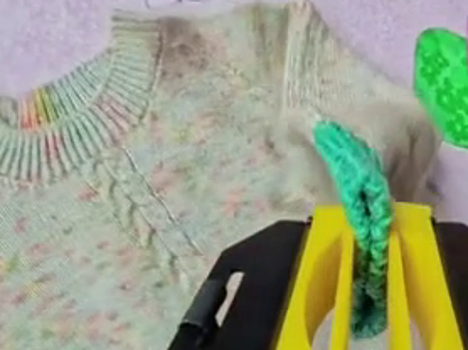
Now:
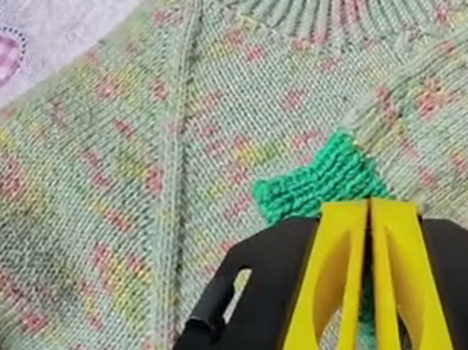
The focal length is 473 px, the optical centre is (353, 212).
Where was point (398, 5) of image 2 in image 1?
[85, 140]
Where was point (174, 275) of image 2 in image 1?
out of view
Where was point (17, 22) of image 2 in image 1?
out of view
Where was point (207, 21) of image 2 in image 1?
out of view
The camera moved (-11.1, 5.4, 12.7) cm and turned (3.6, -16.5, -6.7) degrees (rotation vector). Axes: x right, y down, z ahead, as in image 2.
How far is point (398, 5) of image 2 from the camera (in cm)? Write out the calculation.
Same point in image 1: (85, 140)
Lens distortion: too large to triangulate
Depth: about 22.3 cm
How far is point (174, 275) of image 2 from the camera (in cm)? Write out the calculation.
Same point in image 1: out of view, so can't triangulate
Depth: about 17.1 cm
